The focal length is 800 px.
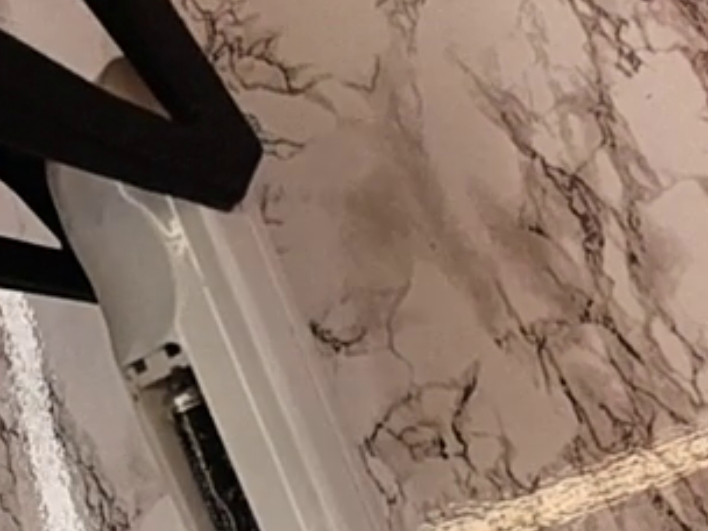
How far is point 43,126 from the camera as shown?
0.368 feet

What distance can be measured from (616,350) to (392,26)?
5.99 inches

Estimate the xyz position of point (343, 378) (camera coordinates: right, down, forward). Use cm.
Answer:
(-0.3, 3.8, 27.1)

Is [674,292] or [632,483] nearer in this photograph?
[632,483]

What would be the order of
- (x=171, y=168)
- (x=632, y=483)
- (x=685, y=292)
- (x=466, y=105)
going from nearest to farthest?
(x=171, y=168) < (x=632, y=483) < (x=685, y=292) < (x=466, y=105)

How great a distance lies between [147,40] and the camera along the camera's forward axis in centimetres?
13.1

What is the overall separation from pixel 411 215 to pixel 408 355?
0.051 m

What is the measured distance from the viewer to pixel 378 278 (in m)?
0.282

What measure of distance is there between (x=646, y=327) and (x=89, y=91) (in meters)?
0.217

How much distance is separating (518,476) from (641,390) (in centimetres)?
5.3

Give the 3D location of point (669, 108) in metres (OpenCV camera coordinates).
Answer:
(0.125, -0.064, 0.300)

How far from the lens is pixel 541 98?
0.994 ft

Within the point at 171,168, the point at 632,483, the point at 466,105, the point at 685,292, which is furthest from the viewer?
the point at 466,105

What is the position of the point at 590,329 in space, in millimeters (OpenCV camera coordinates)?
(83, 21, 273)

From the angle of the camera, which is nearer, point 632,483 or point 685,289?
point 632,483

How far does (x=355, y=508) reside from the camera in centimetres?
13.6

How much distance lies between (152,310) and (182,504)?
0.042 m

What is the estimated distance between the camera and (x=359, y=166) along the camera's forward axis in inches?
11.68

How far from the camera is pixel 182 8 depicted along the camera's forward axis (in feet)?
1.067

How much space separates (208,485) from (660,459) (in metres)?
0.174

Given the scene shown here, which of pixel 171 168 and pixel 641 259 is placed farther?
pixel 641 259

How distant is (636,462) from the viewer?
0.257m

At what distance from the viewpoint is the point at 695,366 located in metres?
0.267
